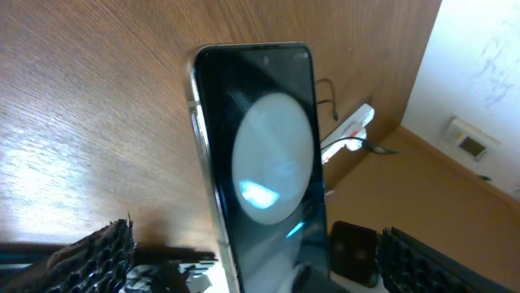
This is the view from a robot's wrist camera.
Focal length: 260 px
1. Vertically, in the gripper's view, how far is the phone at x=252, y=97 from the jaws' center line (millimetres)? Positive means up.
46
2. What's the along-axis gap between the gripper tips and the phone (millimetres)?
23
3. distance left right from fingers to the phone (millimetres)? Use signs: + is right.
-2
